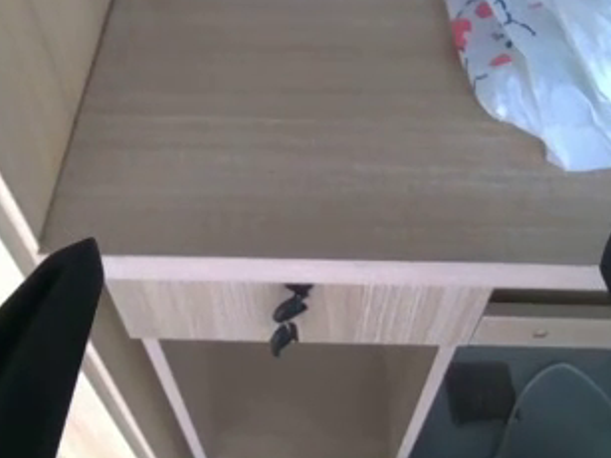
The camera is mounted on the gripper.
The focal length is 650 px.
How far away does the point at (335, 48) sit from the point where this was shot in centimetres?
approximately 56.1cm
How far from the camera would you say the point at (416, 78) is in centimetres?
approximately 54.0cm
I want to know how far the point at (170, 299) is from the camera. Use centimetres.
approximately 49.1cm
More than 20cm between the camera and the point at (28, 200)? Return a boolean.
true
